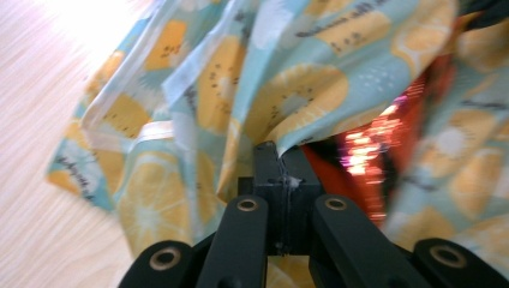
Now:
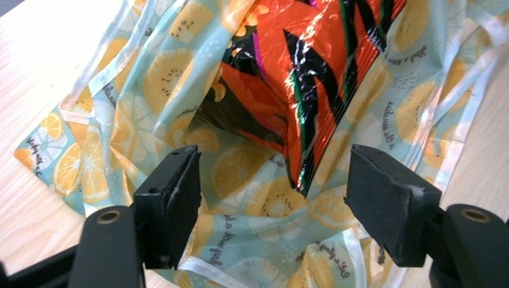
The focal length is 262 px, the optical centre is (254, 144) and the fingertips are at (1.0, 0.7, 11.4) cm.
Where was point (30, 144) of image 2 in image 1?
[63, 164]
